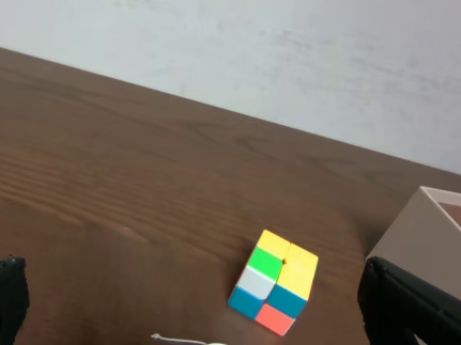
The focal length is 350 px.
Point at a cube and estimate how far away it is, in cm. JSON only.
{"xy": [270, 295], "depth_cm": 26.0}
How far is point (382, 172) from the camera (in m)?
0.564
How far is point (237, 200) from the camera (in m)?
0.410
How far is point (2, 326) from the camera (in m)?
0.084
